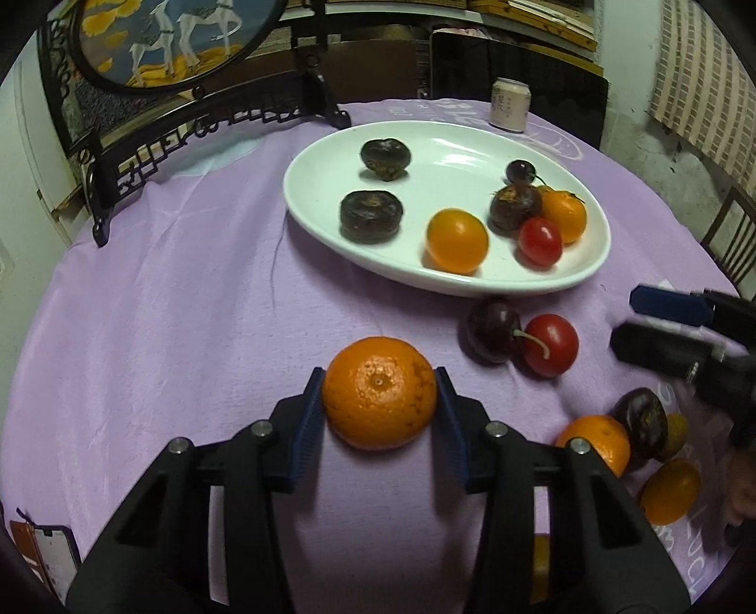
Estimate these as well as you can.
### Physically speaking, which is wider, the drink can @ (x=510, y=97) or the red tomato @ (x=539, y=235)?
drink can

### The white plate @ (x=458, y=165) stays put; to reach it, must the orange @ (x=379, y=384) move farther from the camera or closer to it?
farther

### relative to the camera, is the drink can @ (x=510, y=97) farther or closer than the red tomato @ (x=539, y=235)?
farther

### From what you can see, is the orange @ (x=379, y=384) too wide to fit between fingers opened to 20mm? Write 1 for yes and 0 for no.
1

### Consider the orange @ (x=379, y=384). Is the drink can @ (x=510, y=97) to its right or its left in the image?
right

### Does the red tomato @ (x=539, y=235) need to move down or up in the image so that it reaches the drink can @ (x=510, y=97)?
up

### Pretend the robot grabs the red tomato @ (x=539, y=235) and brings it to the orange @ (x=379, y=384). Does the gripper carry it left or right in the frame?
left

